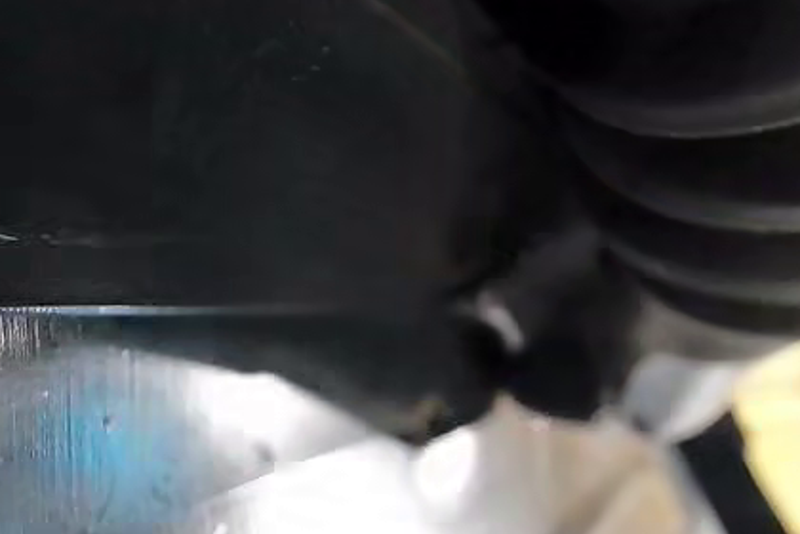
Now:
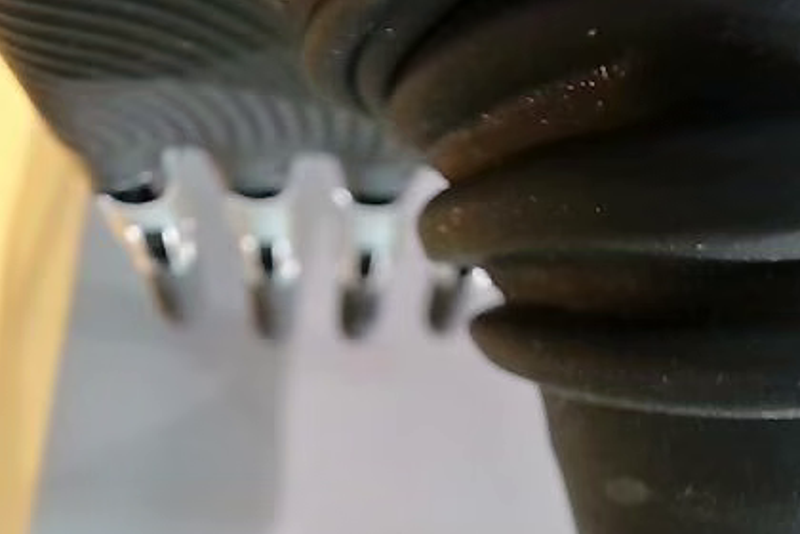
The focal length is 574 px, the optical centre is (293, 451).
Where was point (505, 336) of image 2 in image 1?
on the gripper
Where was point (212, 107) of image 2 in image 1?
moved
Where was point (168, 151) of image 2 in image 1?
moved
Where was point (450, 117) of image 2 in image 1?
on the gripper
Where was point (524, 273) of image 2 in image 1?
on the gripper
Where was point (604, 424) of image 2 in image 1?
on the gripper
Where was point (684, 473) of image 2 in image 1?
on the gripper
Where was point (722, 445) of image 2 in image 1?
on the gripper
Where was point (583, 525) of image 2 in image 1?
on the gripper
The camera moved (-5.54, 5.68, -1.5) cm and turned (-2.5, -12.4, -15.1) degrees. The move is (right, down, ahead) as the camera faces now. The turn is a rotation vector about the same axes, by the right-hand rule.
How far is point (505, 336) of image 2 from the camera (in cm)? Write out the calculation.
Same point in image 1: it moves with the camera, so can't triangulate
Estimated depth ≈ 7.6 cm
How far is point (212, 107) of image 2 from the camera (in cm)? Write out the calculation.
Same point in image 1: it moved, so can't triangulate
Estimated depth ≈ 8.7 cm
